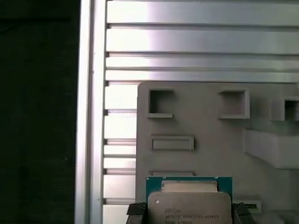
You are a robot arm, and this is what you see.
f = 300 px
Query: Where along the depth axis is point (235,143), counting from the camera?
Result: around 38.7cm
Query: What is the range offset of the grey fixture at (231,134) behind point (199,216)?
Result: around 24.0cm
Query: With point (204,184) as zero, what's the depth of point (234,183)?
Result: around 22.9cm
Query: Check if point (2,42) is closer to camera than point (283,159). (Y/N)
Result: N
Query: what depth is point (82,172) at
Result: around 40.6cm
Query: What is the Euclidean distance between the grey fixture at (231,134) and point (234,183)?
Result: around 6.6cm
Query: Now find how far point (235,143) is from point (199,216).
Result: around 25.6cm
